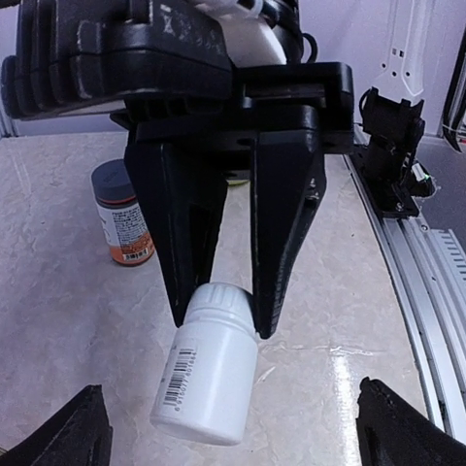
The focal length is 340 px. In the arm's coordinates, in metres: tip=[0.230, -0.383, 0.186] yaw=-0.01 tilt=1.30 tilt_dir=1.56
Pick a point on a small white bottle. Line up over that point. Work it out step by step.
Small white bottle: at (202, 402)
Where the gripper would land: (232, 412)
Gap right in the image ≈ -0.009 m
Gap up in the image ≈ 0.002 m
Image right, in the arm's axes = (cos(yaw), sin(yaw)) = (cos(-0.01), sin(-0.01)) = (1.000, -0.010)
Image up, in the arm's axes = (-sin(yaw), cos(yaw)) = (0.010, 1.000)
Move = gap right × image right + gap up × image up = -0.009 × (1.000, -0.010) + 0.002 × (0.010, 1.000) = (-0.009, 0.002) m
New position = tip + move = (0.230, -0.383) + (-0.009, 0.002) = (0.221, -0.381) m
Length of the move = √((-0.009)² + 0.002²) = 0.009 m
Lined up before the move (within 0.02 m)? 0.009 < 0.02, so yes
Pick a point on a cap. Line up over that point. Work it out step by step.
Cap: at (112, 183)
Where the gripper would land: (232, 412)
Gap right in the image ≈ -0.106 m
Gap up in the image ≈ 0.221 m
Image right, in the arm's axes = (cos(yaw), sin(yaw)) = (cos(-0.01), sin(-0.01)) = (1.000, -0.010)
Image up, in the arm's axes = (-sin(yaw), cos(yaw)) = (0.010, 1.000)
Move = gap right × image right + gap up × image up = -0.106 × (1.000, -0.010) + 0.221 × (0.010, 1.000) = (-0.104, 0.222) m
New position = tip + move = (0.230, -0.383) + (-0.104, 0.222) = (0.126, -0.161) m
Length of the move = √((-0.104)² + 0.222²) = 0.245 m
Lined up before the move (within 0.02 m)? 0.245 ≥ 0.02, so no
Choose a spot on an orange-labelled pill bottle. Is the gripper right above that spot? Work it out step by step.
Orange-labelled pill bottle: at (126, 233)
Where the gripper would land: (232, 412)
Gap right in the image ≈ -0.102 m
Gap up in the image ≈ 0.216 m
Image right, in the arm's axes = (cos(yaw), sin(yaw)) = (cos(-0.01), sin(-0.01)) = (1.000, -0.010)
Image up, in the arm's axes = (-sin(yaw), cos(yaw)) = (0.010, 1.000)
Move = gap right × image right + gap up × image up = -0.102 × (1.000, -0.010) + 0.216 × (0.010, 1.000) = (-0.100, 0.217) m
New position = tip + move = (0.230, -0.383) + (-0.100, 0.217) = (0.130, -0.166) m
Length of the move = √((-0.100)² + 0.217²) = 0.239 m
Lined up (within 0.02 m)? 0.239 ≥ 0.02, so no
